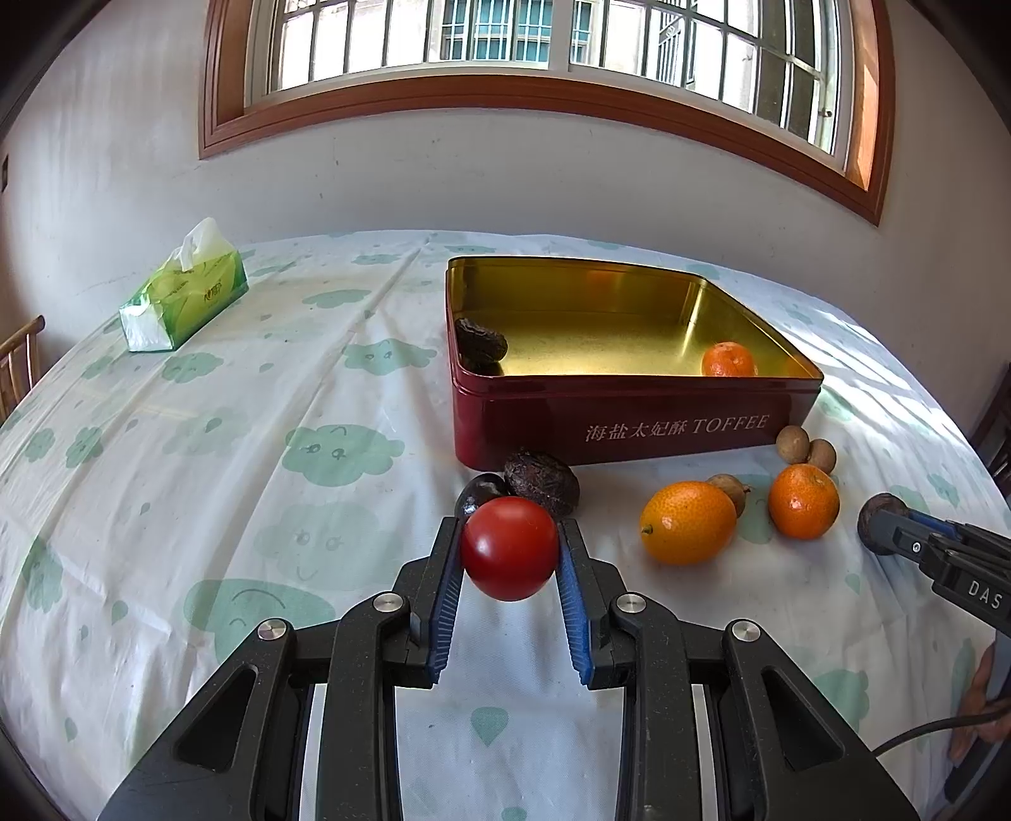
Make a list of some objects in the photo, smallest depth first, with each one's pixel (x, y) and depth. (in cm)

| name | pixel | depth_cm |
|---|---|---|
| orange fruit | [687, 522] | 13.0 |
| orange fruit | [804, 501] | 14.4 |
| orange fruit | [726, 358] | 22.6 |
| red metal tin box | [601, 363] | 26.6 |

